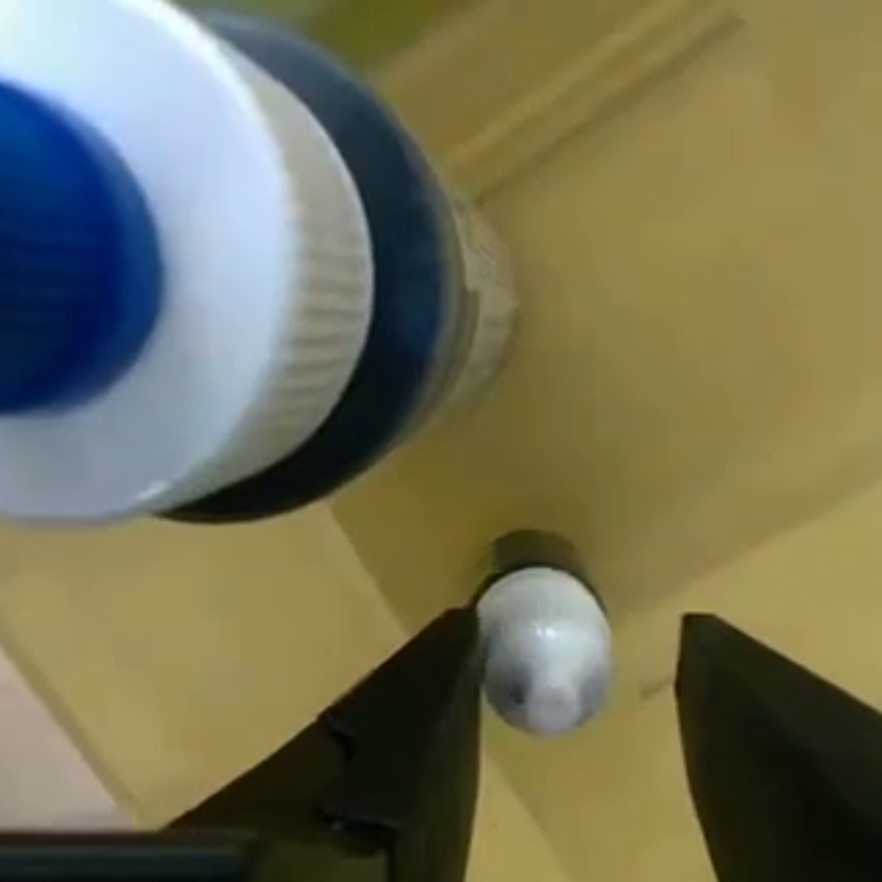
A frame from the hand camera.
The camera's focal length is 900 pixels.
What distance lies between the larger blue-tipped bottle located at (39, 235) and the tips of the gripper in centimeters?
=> Roughly 8.6 cm.
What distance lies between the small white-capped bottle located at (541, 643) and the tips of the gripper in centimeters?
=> Roughly 0.9 cm.
